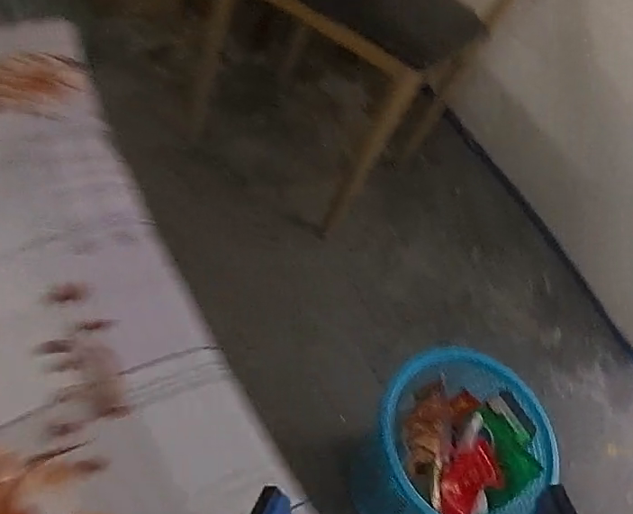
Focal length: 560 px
[request] How far off is the point at (517, 280) from whoever took this picture? Tell me briefly.
[reply] 1.141 meters.
[request] So which is further, the point at (166, 472) or the point at (420, 82)? Answer in a sentence.
[reply] That's the point at (420, 82).
[request] Compare the depth of the point at (449, 409) and the point at (192, 157); which is closer to the camera? Tell me briefly.
[reply] Going with the point at (449, 409).
[request] Can you tell me whether the point at (386, 170) or the point at (375, 435) is closer to the camera? Answer in a sentence.
[reply] The point at (375, 435) is nearer the lens.
[request] dist the point at (449, 409) to the point at (517, 280)? Tell me briefly.
[reply] About 0.577 meters, straight-line.
